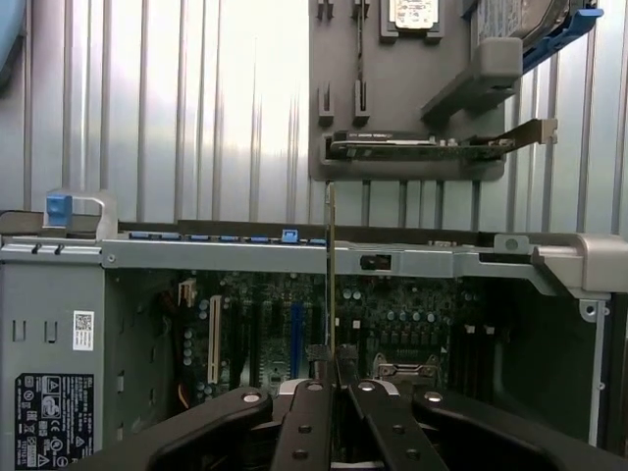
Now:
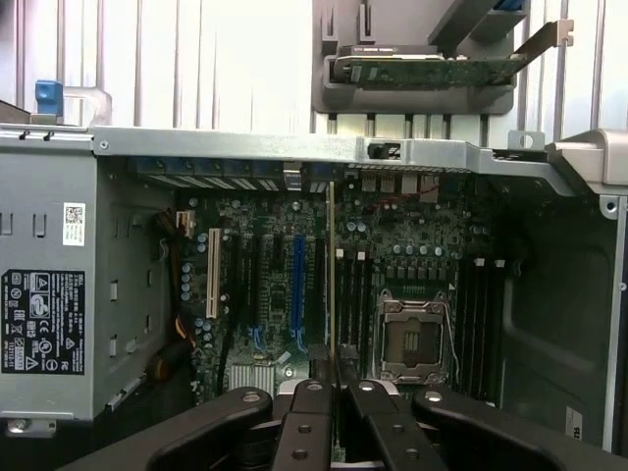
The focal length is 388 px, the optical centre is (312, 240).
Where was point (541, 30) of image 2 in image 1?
[527, 123]
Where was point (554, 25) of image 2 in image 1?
[539, 124]
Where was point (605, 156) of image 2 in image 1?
[585, 265]
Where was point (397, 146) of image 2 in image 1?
[388, 258]
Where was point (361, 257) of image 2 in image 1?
[356, 326]
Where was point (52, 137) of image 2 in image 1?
[62, 251]
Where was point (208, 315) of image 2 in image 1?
[209, 380]
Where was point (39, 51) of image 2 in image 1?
[46, 123]
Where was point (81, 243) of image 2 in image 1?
[90, 348]
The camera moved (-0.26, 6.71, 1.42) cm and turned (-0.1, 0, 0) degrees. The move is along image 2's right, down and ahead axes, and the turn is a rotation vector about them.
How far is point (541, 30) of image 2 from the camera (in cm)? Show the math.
Match in image 1: (527, 123)
Lens distortion: small
Corrected for the turn = (527, 123) rotated by (0.1, 0, 0) degrees = (527, 122)
Shift in y = 122 − 30 = 92 px
Pixels from centre = 122 − 240 = -118 px
Depth = (focal length × move down − pixels from centre × move ahead) ÷ shift = (388 × 6.71 − (-118) × 1.42) ÷ 92 = (2603.48 − (-167.56)) ÷ 92 = 2771.04 ÷ 92 = 30.1 cm
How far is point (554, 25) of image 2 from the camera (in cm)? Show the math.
Match in image 1: (539, 124)
Lens distortion: small
Corrected for the turn = (539, 124) rotated by (0.1, 0, 0) degrees = (539, 123)
Shift in y = 123 − 25 = 98 px
Pixels from centre = 123 − 240 = -117 px
Depth = (focal length × move down − pixels from centre × move ahead) ÷ shift = (388 × 6.71 − (-117) × 1.42) ÷ 98 = (2603.48 − (-166.14)) ÷ 98 = 2769.62 ÷ 98 = 28.3 cm
